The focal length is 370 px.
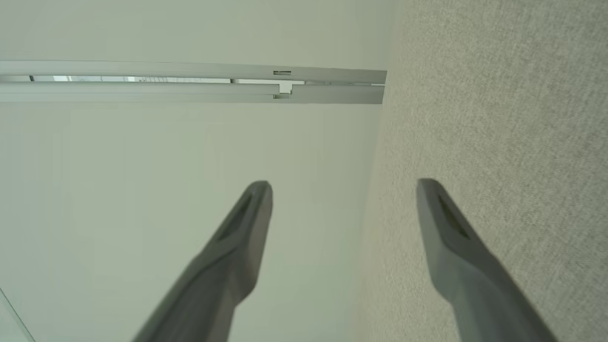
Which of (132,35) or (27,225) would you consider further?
(27,225)

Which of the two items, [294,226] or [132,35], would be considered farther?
[294,226]

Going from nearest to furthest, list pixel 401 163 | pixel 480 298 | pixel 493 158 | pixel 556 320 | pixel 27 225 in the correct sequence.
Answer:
pixel 480 298
pixel 556 320
pixel 493 158
pixel 401 163
pixel 27 225

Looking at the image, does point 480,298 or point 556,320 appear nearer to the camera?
point 480,298

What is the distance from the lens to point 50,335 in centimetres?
99.2

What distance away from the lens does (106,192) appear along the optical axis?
31.07 inches

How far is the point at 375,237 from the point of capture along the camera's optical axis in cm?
42.4

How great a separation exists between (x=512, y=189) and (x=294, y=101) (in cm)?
58.1

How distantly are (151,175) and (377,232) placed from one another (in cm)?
54.2

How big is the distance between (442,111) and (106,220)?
79.8cm

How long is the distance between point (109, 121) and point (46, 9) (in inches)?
8.21

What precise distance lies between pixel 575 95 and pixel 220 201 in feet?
2.471

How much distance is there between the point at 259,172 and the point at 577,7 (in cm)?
69.6

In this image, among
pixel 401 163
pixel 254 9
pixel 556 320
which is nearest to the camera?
pixel 556 320

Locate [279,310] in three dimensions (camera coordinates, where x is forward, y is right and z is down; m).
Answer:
(1.033, -0.067, 0.389)

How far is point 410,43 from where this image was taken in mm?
309

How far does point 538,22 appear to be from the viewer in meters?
0.154

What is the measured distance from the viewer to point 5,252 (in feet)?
2.787

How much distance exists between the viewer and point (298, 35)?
26.15 inches

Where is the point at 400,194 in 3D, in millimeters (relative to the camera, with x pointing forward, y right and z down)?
(331, 89, 22)

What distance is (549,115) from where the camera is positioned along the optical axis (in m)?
0.149

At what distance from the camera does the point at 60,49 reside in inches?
25.64

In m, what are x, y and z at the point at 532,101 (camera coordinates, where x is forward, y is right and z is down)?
(0.159, 0.105, -0.032)
